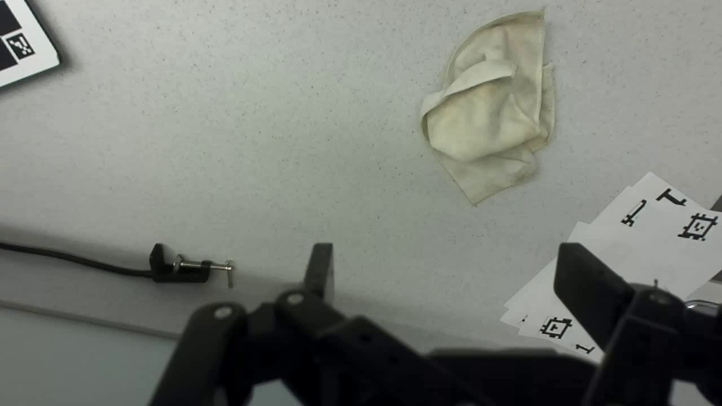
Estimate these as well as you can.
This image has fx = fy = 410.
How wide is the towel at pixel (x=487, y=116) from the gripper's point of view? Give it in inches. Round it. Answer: 6
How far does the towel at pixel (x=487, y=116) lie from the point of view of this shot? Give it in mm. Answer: 431
